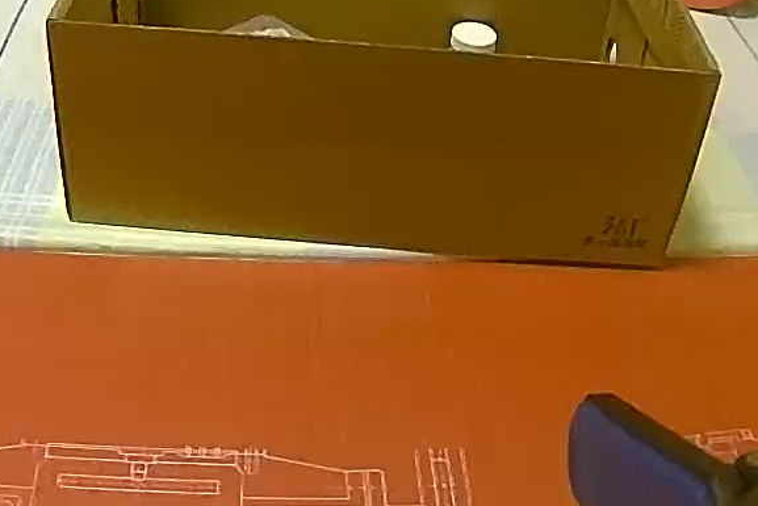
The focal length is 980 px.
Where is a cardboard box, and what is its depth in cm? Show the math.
Location: (368, 132)
Opposite edges: (48, 35), (714, 96)
Size in the image = √((714 - 48)² + (96 - 35)²) = 669 px
True size ≈ 32.7 cm
Depth = focal length × true size / size in the image = 980 × 32.7 / 669 = 47.9 cm
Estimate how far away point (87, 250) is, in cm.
52.1
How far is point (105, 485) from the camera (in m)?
0.400
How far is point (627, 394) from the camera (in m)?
0.445
